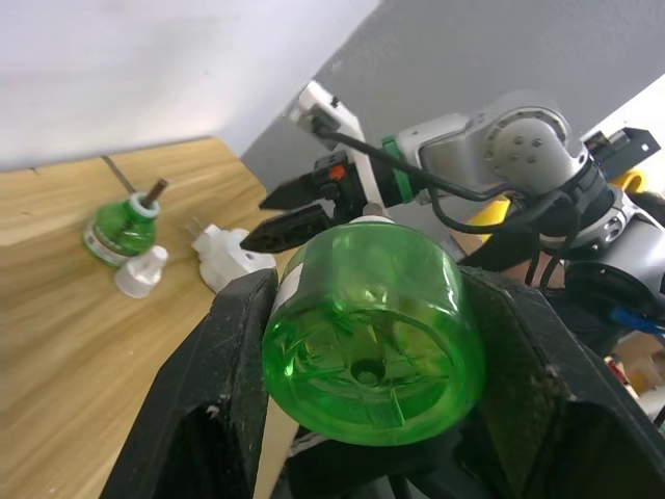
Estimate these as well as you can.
What's the grasp width for the green bottle? Give it in mm.
=> 39
